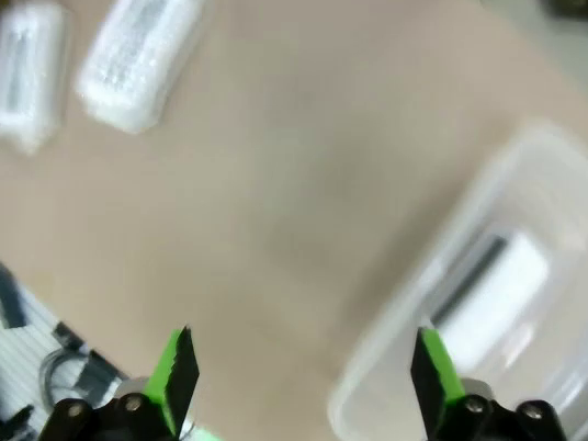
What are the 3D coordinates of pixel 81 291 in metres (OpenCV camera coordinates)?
(-0.264, 0.088, 0.444)

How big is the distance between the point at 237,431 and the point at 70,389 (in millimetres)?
387

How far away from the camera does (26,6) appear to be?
15.22 inches

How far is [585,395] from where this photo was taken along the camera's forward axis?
41.0 centimetres

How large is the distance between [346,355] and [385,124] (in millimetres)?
253

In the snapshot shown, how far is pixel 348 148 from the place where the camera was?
39.2cm

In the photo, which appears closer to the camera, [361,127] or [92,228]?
[361,127]

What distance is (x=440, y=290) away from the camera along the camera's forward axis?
397mm

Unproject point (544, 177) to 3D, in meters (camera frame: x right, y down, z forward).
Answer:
(0.274, -0.048, 0.376)

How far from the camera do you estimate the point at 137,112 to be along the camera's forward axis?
1.206 feet

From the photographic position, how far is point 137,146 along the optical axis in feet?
1.342

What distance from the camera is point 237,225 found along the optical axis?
1.360 ft

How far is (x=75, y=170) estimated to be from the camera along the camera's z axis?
420mm

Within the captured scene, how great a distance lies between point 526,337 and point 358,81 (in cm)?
34.7

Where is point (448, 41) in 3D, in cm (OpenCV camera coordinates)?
(15.9, -18.5, 36.2)

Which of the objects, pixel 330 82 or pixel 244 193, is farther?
pixel 244 193

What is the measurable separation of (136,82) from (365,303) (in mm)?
325

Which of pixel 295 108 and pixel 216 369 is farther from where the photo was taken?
pixel 216 369

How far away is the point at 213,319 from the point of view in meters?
0.434

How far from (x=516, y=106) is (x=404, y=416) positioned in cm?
37.3

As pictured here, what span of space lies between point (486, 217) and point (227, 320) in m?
0.304
